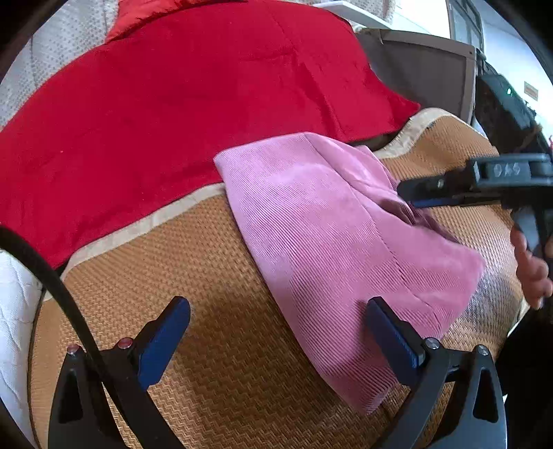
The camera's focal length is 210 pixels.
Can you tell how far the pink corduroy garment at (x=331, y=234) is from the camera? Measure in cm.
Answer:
~13.3 cm.
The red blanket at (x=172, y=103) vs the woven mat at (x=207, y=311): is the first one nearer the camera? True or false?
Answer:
False.
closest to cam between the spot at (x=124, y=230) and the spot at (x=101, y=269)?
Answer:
The spot at (x=101, y=269).
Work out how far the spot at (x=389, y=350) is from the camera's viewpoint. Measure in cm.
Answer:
~7.2 cm.
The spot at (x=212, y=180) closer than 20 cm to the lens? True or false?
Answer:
False.
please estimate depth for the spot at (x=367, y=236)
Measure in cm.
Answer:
~13.0 cm.
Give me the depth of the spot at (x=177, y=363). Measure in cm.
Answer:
~15.5 cm.
